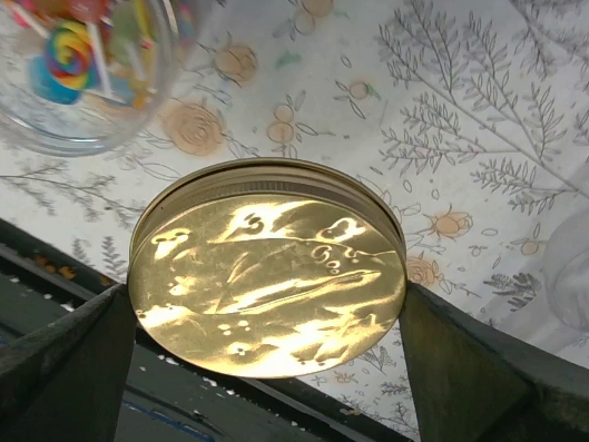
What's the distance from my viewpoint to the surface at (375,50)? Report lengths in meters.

The camera is 0.218 meters from the surface at (375,50).

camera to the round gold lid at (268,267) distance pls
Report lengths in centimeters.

13.1 centimeters from the camera.

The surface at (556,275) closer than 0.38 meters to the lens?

yep

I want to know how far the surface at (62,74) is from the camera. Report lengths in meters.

It's 0.189 meters away.

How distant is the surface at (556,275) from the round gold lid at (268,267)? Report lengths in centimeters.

Around 21.7 centimeters, point to point.

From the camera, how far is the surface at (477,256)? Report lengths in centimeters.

Roughly 27.5 centimeters from the viewpoint.

